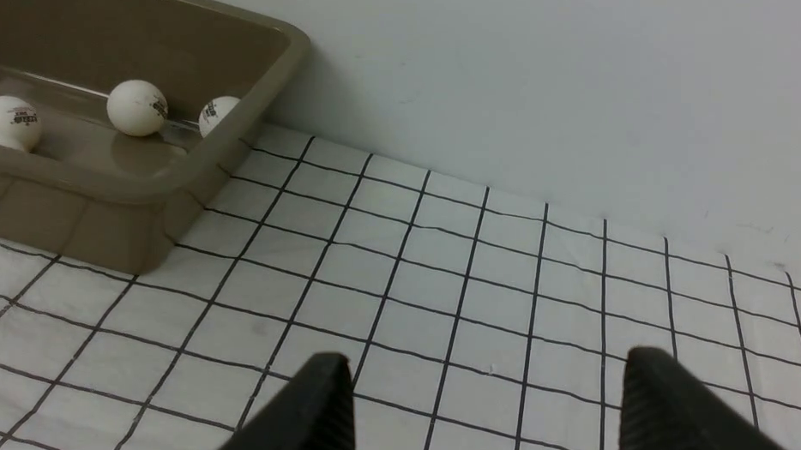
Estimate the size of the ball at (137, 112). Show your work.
Actual span ≈ 3.9 cm
Edges: (137, 80), (137, 135)
Span in pixels = 135 - 80 = 55 px
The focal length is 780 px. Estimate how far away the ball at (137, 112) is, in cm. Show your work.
Distance = focal length * actual span / span in pixels = 780 * 3.9 / 55 = 55.3 cm
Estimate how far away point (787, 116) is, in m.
0.533
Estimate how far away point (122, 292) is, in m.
0.449
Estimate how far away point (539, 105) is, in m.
0.563
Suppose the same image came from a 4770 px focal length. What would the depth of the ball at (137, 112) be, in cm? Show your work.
Distance = focal length * actual span / span in pixels = 4770 * 3.9 / 55 = 338.2 cm
